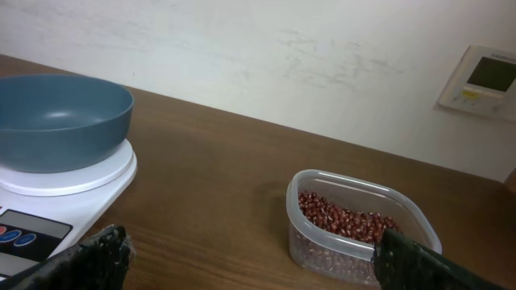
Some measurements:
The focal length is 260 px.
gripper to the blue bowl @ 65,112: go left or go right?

left

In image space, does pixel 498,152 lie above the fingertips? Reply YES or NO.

YES

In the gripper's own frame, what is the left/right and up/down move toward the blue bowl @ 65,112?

left 0.272 meters and down 0.041 meters

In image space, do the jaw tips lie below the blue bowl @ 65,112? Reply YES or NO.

YES

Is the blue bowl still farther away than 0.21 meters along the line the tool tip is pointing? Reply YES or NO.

YES

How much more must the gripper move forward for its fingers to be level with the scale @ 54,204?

approx. 0.145 meters

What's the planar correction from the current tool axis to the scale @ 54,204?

left 0.209 meters and down 0.097 meters

